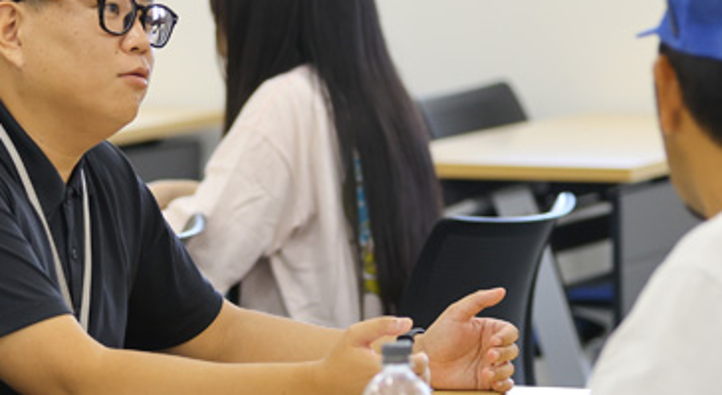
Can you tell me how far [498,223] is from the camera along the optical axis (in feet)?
18.5

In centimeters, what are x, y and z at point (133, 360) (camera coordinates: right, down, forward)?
(-26, 19, 416)

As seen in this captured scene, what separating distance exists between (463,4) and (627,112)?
2.00 feet

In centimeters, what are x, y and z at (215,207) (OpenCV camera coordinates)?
(-26, 2, 646)

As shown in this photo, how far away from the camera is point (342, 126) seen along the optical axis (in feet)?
21.3

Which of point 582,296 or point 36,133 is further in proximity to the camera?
point 582,296

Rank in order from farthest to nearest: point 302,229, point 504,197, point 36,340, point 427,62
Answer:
point 427,62
point 504,197
point 302,229
point 36,340

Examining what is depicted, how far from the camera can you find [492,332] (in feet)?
14.8

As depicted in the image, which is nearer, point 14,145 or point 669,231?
point 14,145

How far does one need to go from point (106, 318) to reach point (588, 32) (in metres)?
6.18

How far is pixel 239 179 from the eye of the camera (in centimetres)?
649

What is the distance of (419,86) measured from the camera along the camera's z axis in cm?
1105

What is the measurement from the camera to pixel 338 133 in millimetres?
6500

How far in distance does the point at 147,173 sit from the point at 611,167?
7.86 feet

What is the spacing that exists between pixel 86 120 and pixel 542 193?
14.8ft

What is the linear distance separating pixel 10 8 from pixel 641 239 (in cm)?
441

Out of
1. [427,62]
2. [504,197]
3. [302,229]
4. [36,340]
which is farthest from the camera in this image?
[427,62]

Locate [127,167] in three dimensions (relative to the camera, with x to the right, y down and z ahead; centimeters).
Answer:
(-32, -4, 491)

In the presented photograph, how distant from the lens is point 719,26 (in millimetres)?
2943

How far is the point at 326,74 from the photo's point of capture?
260 inches

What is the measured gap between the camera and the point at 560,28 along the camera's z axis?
10747 millimetres

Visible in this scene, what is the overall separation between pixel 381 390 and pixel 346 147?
3291mm

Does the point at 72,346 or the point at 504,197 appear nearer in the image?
the point at 72,346
